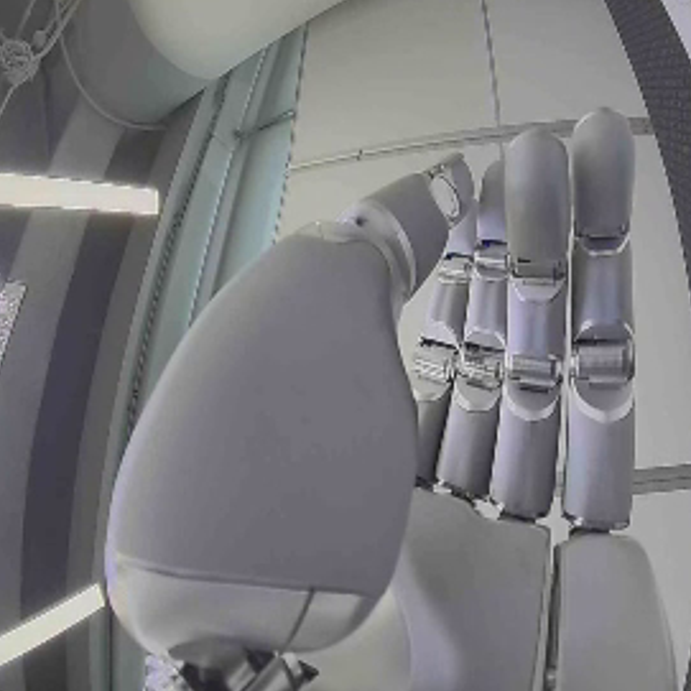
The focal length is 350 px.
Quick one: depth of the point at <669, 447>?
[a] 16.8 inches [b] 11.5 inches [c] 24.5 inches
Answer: [c]
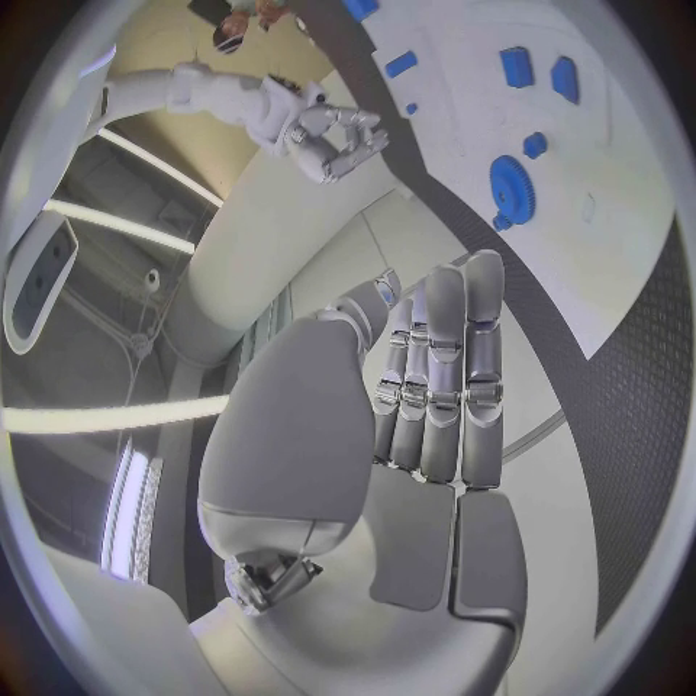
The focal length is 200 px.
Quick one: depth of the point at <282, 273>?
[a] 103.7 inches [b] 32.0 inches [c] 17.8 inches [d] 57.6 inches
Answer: [d]
